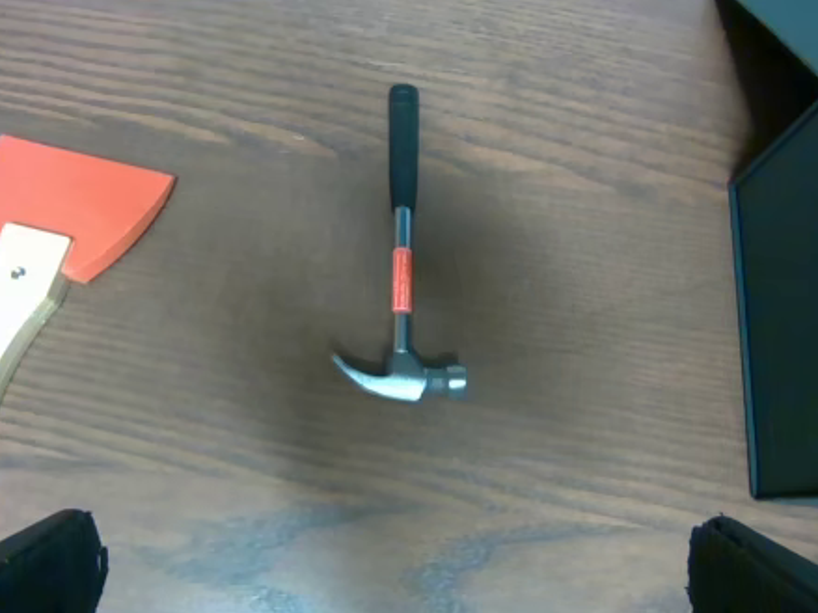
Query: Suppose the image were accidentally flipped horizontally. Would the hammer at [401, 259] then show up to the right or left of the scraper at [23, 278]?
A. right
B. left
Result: B.
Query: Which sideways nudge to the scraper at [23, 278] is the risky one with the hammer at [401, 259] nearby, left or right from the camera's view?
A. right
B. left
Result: A.
